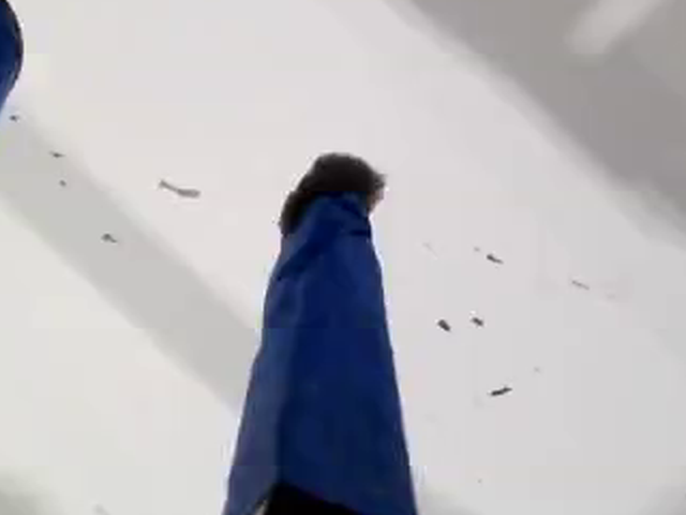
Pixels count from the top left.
From this vantage point, how far off is the spot at pixel (592,318)? Use millimeters. A rough figure will do. Just the number.
237
How far away from the viewer does the spot at pixel (13,271) sit? Use millimeters. A rough figure will do. Just the number.
289
What is the depth separation between the spot at pixel (350,67) and the spot at pixel (457,453), the farther of the two? Use millimeters. A rough figure will do. Just the number.
71
How far into the scene is the spot at pixel (682,423), counting from the camera? Use millimeters. A rough figure will do. Just the number.
249
Say whether the spot at pixel (118,80) is located less than 400 mm from the camera that shot this. Return a boolean.
true
